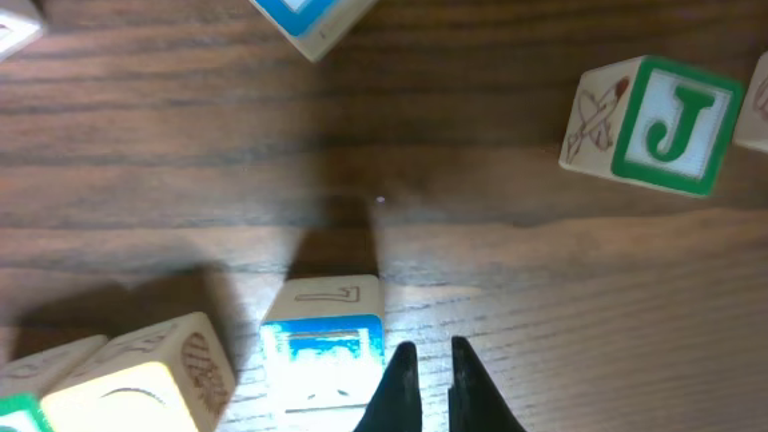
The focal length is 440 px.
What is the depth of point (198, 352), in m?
0.123
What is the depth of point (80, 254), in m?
0.126
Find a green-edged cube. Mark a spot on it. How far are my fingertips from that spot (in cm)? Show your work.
Where the fingertips would meet: pixel (422, 379), depth ≈ 9.5 cm
Green-edged cube: pixel (655, 114), depth ≈ 10.7 cm
Ahead = object depth - fingertip depth = 10.7 - 9.5 = 1.2 cm
Right of the fingertips ≈ 5.8 cm
Down from the fingertips ≈ -6.1 cm
Straight-line distance = √(ahead² + right² + down²) = √(1.2² + 5.8² + (-6.1)²) = 8.5 cm
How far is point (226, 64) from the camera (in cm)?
12.1
